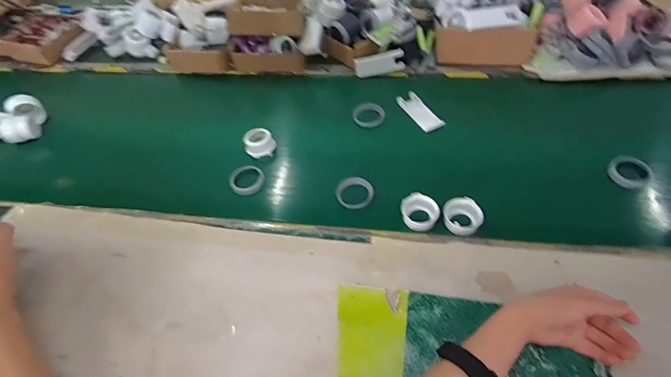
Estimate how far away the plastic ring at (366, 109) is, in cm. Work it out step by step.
Opposite edges: (351, 115), (385, 115)
Physical span ≈ 6.8 cm
Span in pixels = 385 - 351 = 34 px
Focal length ≈ 380 px
Depth = focal length × physical span / span in pixels = 380 × 6.8 / 34 = 76.0 cm
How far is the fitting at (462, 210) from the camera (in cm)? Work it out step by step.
Opposite edges: (442, 216), (484, 216)
Physical span ≈ 6.4 cm
Span in pixels = 484 - 442 = 42 px
Depth = focal length × physical span / span in pixels = 380 × 6.4 / 42 = 57.9 cm
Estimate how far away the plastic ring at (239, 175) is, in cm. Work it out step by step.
Opposite edges: (228, 180), (264, 180)
Physical span ≈ 6.4 cm
Span in pixels = 264 - 228 = 36 px
Depth = focal length × physical span / span in pixels = 380 × 6.4 / 36 = 67.6 cm
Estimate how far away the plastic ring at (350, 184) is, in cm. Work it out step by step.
Opposite edges: (334, 192), (374, 192)
Physical span ≈ 6.7 cm
Span in pixels = 374 - 334 = 40 px
Depth = focal length × physical span / span in pixels = 380 × 6.7 / 40 = 63.6 cm
